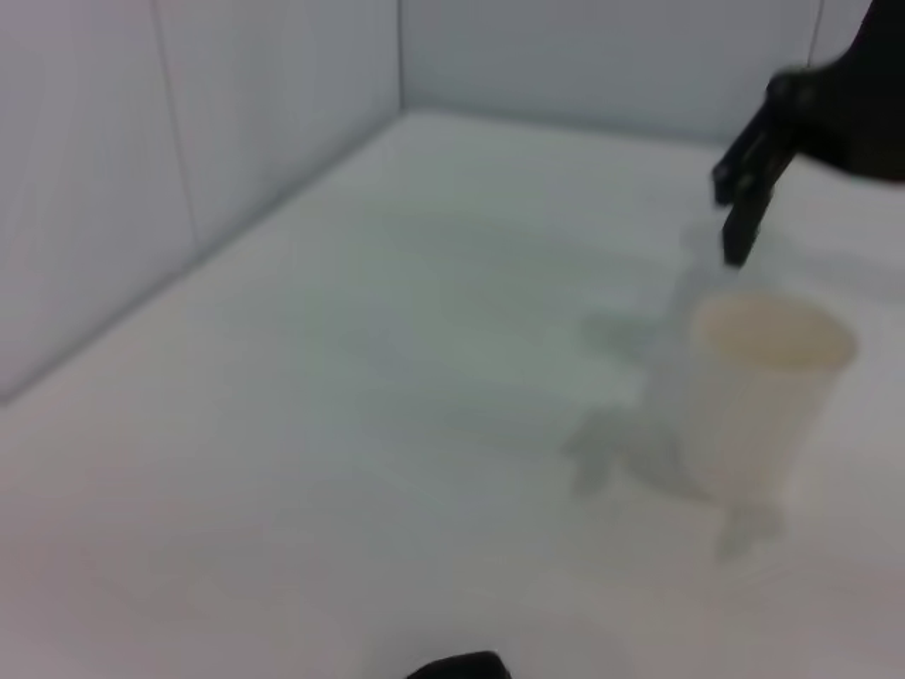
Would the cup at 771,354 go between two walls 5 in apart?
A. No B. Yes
B
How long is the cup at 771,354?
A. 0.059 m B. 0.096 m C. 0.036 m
B
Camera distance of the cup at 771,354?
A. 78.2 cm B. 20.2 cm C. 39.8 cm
C
